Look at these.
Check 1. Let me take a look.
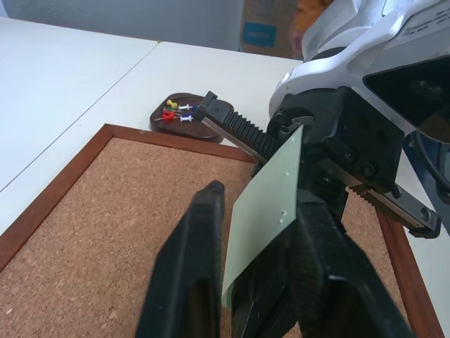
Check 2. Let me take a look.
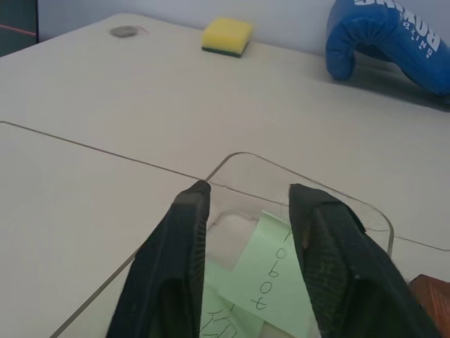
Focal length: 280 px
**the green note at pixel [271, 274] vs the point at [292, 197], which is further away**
the green note at pixel [271, 274]

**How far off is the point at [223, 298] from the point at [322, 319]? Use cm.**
10.0 cm

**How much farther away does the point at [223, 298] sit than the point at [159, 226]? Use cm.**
8.6 cm

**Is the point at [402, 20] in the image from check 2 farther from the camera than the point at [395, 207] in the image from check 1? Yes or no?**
yes

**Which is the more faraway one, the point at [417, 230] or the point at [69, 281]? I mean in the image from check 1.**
the point at [69, 281]

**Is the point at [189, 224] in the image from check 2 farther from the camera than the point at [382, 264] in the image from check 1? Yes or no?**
no

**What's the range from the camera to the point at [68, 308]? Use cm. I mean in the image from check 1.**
16.2 cm

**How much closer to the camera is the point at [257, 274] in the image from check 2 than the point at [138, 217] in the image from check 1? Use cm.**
4.3 cm

